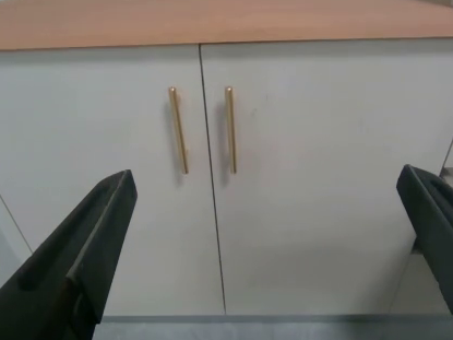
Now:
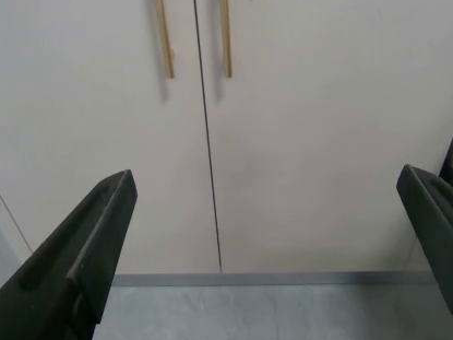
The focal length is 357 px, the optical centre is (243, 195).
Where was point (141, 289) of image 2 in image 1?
[152, 324]
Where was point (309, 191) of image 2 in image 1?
[302, 251]
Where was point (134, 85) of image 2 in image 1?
[152, 174]
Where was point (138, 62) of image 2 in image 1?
[156, 157]
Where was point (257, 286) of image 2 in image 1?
[257, 322]
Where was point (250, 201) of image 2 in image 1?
[251, 259]
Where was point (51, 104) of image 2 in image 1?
[81, 187]
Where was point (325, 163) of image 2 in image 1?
[316, 230]
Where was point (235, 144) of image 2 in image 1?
[238, 217]
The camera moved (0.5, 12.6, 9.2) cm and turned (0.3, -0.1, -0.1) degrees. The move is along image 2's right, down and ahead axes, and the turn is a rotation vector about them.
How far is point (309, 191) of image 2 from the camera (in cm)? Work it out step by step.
Same point in image 1: (302, 251)
Lens distortion: small
Corrected for the turn = (302, 251) rotated by (-0.3, 0.1, 0.1) degrees = (303, 253)
Disparity in y = 253 - 191 = 62 px
Pixels from centre = 253 - 195 = 58 px
Depth = (focal length * move down - pixels from centre * move ahead) / disparity = (357 * 12.6 - 58 * 9.2) / 62 = (4498.2 - 533.6) / 62 = 3964.6 / 62 = 63.9 cm
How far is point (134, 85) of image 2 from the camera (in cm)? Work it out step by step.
Same point in image 1: (152, 174)
Lens distortion: small
Corrected for the turn = (152, 174) rotated by (-0.3, 0.1, 0.1) degrees = (153, 176)
Disparity in y = 176 - 85 = 91 px
Pixels from centre = 176 - 195 = -19 px
Depth = (focal length * move down - pixels from centre * move ahead) / disparity = (357 * 12.6 - (-19) * 9.2) / 91 = (4498.2 - (-174.8)) / 91 = 4673 / 91 = 51.4 cm
